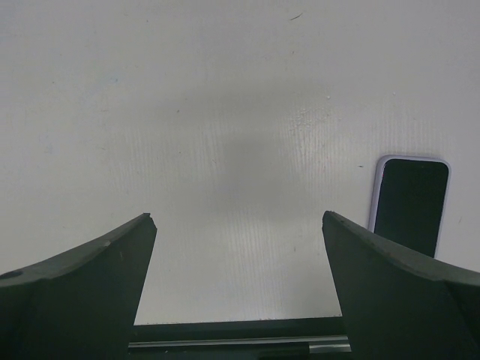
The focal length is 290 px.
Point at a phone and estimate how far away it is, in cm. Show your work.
Position in the image: (410, 187)
Edge pixels: (373, 196), (443, 209)
Apparent span = sqrt((443 - 373)^2 + (209 - 196)^2) = 71 px
Actual span ≈ 7.5 cm
Depth = focal length * actual span / apparent span = 290 * 7.5 / 71 = 30.6 cm
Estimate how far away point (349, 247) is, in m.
0.113
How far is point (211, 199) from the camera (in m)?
0.338
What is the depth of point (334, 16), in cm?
30.1
